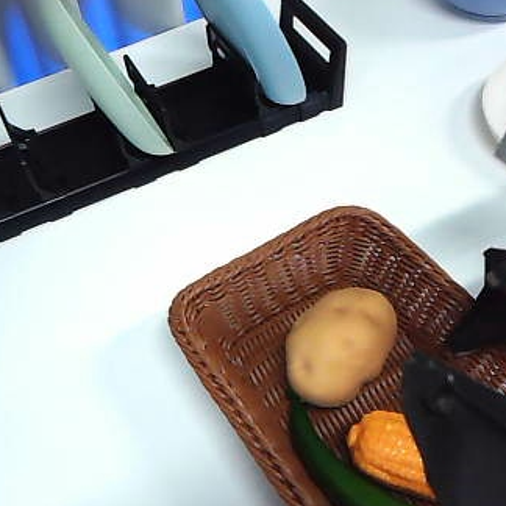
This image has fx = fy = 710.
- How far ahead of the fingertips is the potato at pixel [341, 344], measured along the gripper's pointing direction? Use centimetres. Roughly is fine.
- Approx. 34 centimetres.
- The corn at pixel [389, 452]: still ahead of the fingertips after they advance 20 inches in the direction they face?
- No
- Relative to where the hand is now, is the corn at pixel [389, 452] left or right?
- Going by the photo, right.
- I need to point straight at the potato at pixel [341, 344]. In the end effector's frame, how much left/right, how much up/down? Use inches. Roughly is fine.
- It's 5 inches right and 7 inches down in the gripper's frame.
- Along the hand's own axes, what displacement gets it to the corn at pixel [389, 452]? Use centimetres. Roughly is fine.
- The hand-frame displacement from the fingertips to the corn at pixel [389, 452] is 15 centimetres right, 22 centimetres down and 27 centimetres forward.
